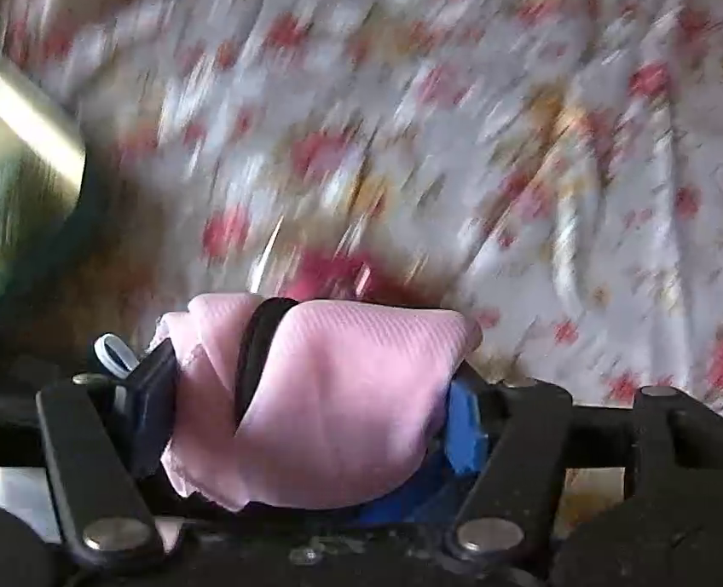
So which is further, the spot at pixel 494,118 or the spot at pixel 481,394? the spot at pixel 494,118
Which is closer to the camera if you compare the spot at pixel 19,39 and the spot at pixel 70,150? the spot at pixel 70,150
Give an estimate of the distance between the spot at pixel 181,236 and the spot at pixel 19,39. 17.4 cm
hey which is further back, the spot at pixel 181,236 or the spot at pixel 19,277 the spot at pixel 181,236
Need depth of the spot at pixel 606,242 from the camera. 24.2 cm
